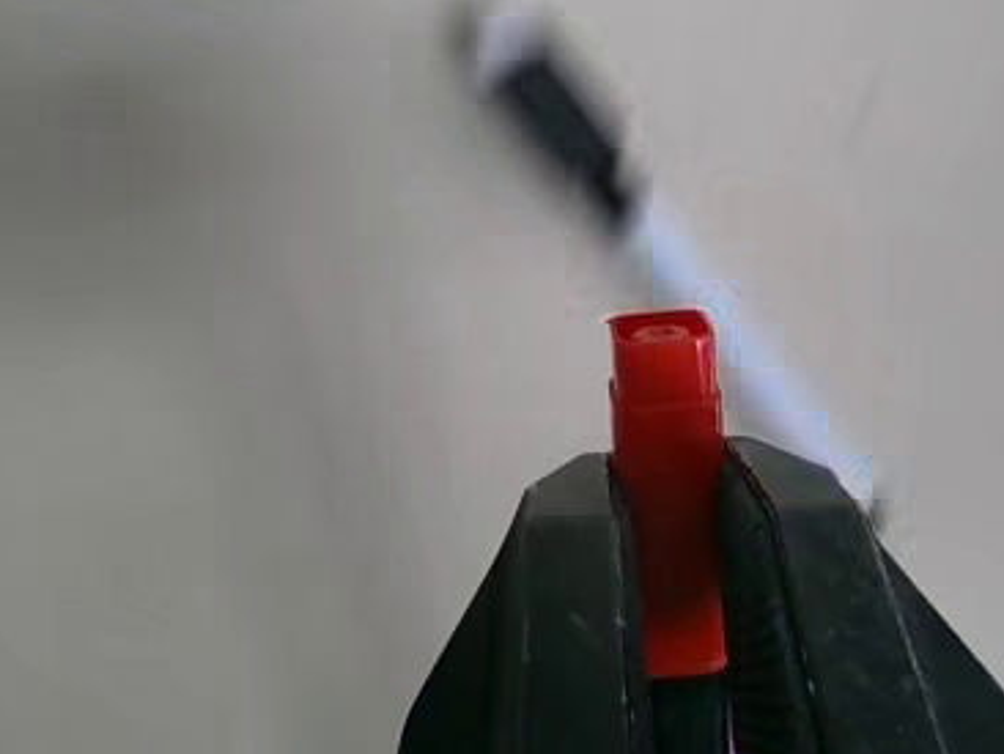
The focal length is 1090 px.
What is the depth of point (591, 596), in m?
0.071
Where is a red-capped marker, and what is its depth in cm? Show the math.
Pixel: (665, 393)
Opposite edges: (660, 314), (684, 675)
Apparent size = √((684 - 660)² + (675 - 314)²) = 362 px
Real size ≈ 3.2 cm
Distance = focal length · real size / apparent size = 1090 · 3.2 / 362 = 9.6 cm
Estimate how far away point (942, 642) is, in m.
0.069
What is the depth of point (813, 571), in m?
0.073
